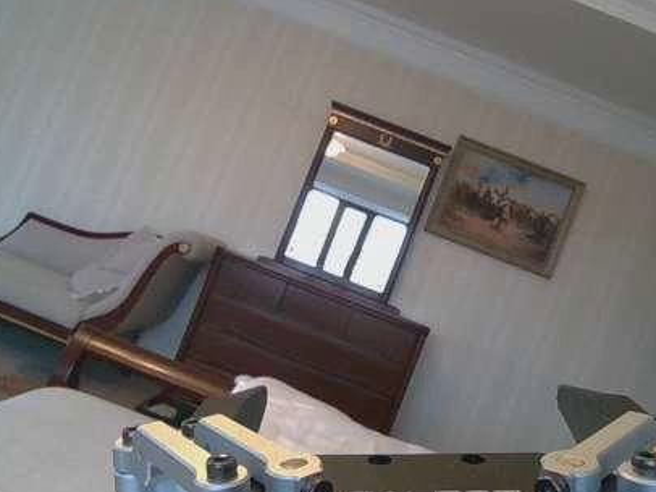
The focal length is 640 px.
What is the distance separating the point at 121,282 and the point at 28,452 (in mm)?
1974

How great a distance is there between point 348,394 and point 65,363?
172.7 centimetres

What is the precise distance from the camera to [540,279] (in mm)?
3681

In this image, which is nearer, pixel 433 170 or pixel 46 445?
pixel 46 445

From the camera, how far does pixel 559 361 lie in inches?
143.59

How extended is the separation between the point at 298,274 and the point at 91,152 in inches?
58.72

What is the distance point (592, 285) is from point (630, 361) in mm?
504

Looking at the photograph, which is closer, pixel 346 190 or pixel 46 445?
pixel 46 445

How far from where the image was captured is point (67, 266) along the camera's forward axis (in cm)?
362.4

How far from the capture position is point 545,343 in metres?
3.66

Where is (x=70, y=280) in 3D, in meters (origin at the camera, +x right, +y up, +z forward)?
(-1.314, -0.180, 3.380)

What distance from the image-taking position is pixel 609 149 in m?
3.70

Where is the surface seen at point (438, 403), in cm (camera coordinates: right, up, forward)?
(64.9, -92.0, 366.8)

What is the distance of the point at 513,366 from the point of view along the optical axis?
366.0cm

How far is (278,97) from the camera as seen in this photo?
3812 millimetres

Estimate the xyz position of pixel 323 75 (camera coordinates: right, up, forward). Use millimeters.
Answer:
(-17, 1009, 3806)

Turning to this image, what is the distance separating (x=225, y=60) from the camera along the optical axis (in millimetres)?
3839

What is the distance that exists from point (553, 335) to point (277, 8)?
2535 mm

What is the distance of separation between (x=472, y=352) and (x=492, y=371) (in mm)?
161

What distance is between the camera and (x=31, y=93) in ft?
12.74

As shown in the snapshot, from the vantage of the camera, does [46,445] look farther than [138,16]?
No
